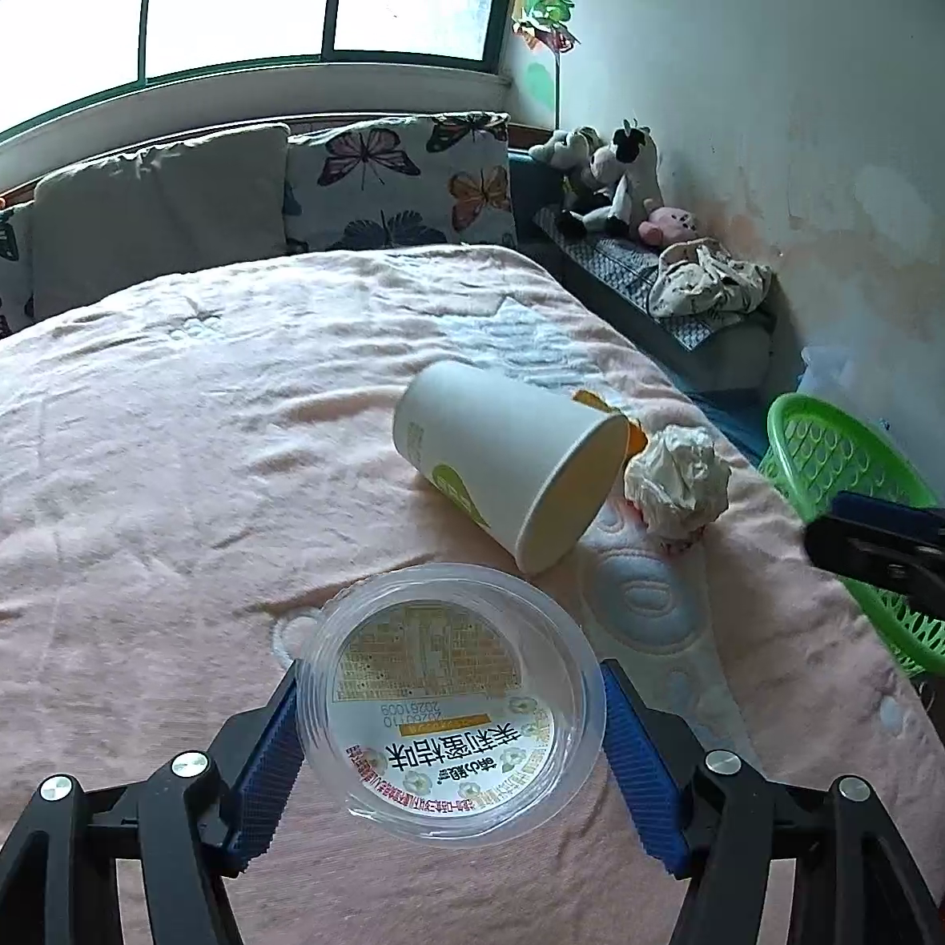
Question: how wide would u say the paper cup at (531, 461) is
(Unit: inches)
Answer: Around 2.3 in.

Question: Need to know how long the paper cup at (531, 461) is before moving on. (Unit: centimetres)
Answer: Around 9.5 cm.

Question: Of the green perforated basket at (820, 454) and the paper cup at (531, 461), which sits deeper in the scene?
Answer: The green perforated basket.

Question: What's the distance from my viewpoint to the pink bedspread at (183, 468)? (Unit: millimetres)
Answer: Around 221 mm.

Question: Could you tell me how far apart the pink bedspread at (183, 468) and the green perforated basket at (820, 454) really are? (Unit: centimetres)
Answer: Around 51.9 cm.

